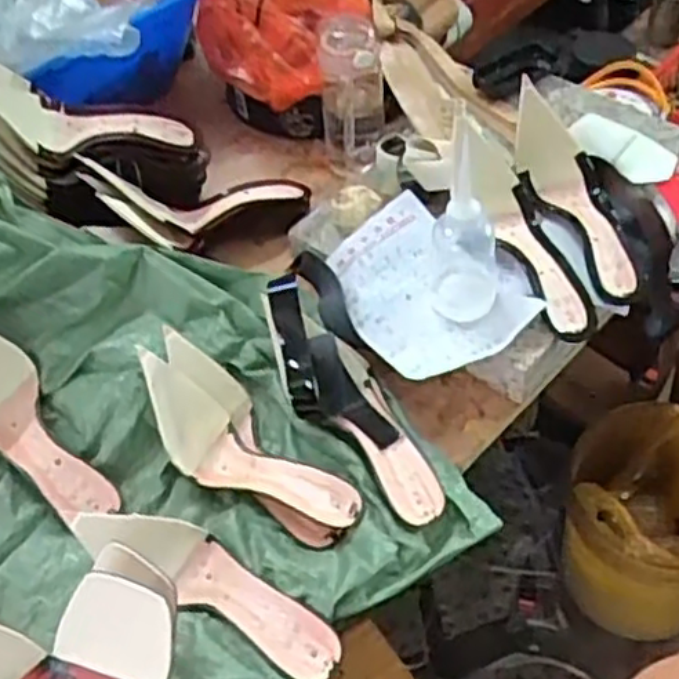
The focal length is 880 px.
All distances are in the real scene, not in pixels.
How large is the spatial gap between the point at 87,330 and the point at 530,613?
906 millimetres

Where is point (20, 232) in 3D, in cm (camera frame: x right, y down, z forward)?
(-27.9, -9.4, 78.0)

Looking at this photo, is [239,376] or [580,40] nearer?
[239,376]

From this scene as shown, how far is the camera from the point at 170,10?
109.3 centimetres

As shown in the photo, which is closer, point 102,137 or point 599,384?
point 102,137

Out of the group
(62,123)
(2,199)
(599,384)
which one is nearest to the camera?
(2,199)

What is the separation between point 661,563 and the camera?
115.5cm

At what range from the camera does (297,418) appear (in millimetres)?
793

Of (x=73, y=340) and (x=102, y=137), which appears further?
(x=102, y=137)

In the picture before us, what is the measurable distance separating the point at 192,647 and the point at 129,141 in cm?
52.3

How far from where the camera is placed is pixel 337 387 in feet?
2.59

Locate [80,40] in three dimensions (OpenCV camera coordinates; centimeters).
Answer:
(-26.5, -30.6, 91.2)

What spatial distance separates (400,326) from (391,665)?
1.266 feet

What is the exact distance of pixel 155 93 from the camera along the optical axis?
1.20m

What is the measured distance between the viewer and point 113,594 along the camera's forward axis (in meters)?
0.60

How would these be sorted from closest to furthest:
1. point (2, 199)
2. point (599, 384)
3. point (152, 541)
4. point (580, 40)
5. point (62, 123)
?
point (152, 541) → point (2, 199) → point (62, 123) → point (580, 40) → point (599, 384)

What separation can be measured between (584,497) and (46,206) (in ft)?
2.61

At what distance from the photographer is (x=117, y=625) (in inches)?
24.11

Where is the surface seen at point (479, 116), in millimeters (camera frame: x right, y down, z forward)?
(162, -257, 1017)

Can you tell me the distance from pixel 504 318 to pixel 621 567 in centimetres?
56.3

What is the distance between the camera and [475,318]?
2.723 ft

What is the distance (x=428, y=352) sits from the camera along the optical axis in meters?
0.80

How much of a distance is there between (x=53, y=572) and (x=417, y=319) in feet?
1.28
